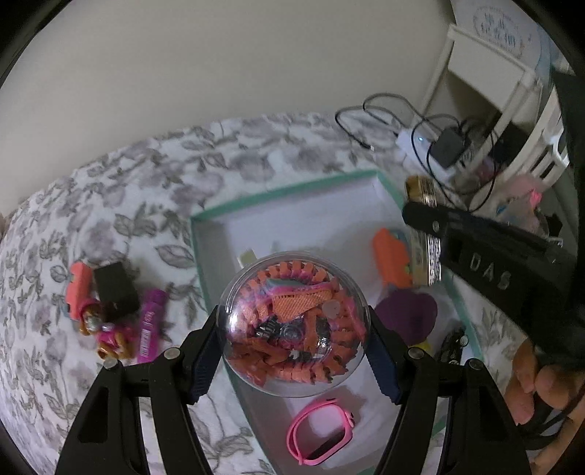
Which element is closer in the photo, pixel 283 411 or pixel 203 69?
pixel 283 411

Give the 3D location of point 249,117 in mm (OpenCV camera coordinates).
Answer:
(-74, -233, 338)

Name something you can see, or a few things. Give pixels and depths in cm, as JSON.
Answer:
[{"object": "teal-rimmed tray", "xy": [293, 195], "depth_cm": 24.4}]

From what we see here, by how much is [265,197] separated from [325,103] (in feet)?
0.991

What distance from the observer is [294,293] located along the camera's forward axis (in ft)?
0.295

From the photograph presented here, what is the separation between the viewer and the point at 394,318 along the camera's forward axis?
15.5cm

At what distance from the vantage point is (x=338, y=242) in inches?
9.35

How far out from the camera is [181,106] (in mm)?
304

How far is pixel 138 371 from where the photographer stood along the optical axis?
0.063m

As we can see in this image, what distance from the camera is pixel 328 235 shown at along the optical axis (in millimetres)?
240

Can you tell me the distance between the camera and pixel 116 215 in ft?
0.772

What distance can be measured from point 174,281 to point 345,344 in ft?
0.609

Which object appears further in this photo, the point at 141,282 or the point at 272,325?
the point at 141,282

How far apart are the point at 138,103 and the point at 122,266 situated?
304 millimetres

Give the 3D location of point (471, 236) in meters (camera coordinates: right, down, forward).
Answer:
(0.069, -0.006, 0.067)

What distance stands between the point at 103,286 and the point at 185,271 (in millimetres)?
92

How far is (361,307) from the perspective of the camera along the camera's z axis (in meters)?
0.094

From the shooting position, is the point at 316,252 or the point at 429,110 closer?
the point at 316,252
